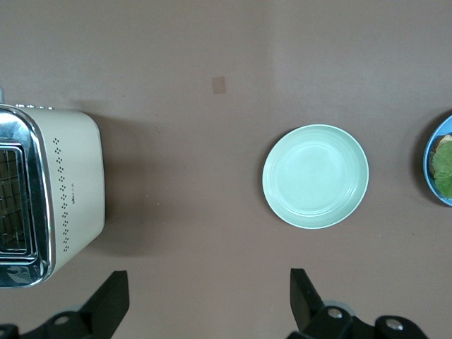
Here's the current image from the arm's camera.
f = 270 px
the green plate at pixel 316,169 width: 197mm.
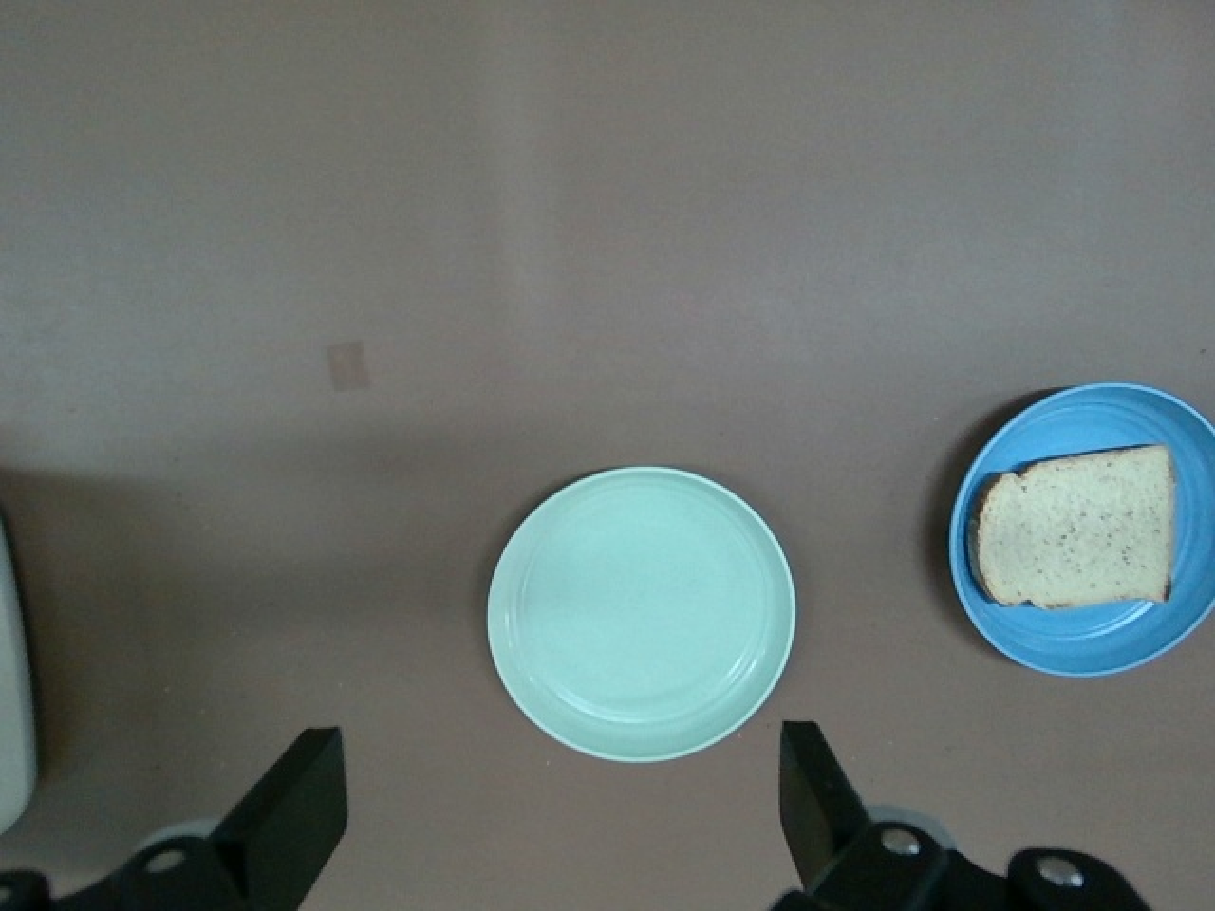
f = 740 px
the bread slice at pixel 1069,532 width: 101mm.
